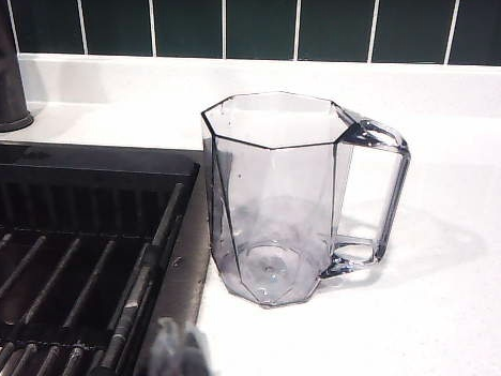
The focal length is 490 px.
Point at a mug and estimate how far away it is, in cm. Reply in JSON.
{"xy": [274, 193], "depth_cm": 23.3}
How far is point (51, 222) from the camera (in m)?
0.437
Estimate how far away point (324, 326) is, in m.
0.259
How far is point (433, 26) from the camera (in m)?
0.498
